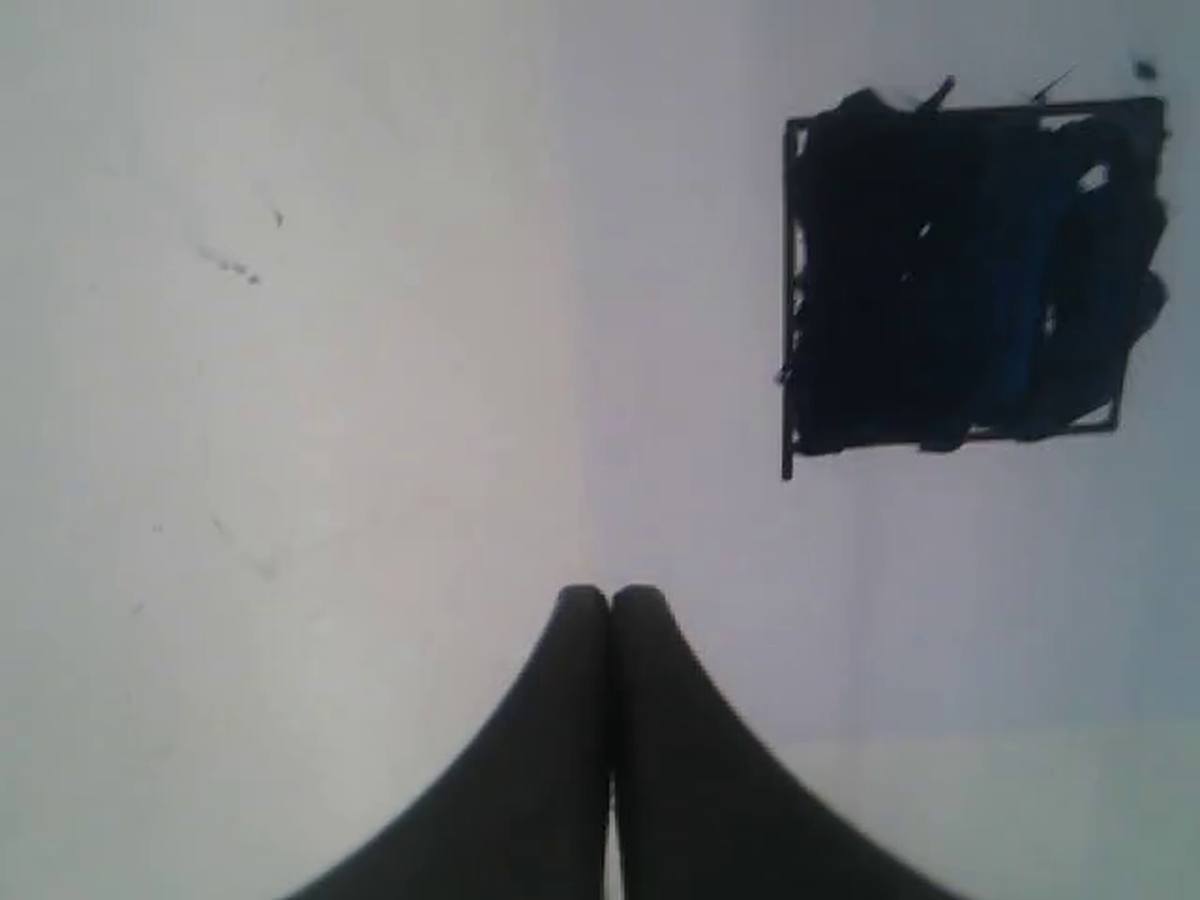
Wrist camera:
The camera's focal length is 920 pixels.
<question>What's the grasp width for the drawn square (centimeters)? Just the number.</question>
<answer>8.8</answer>
